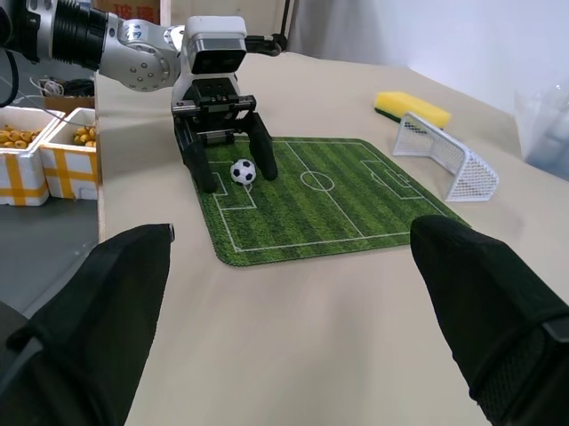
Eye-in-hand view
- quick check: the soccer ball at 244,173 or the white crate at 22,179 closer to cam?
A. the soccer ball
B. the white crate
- A.
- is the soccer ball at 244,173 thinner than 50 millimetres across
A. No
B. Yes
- B.
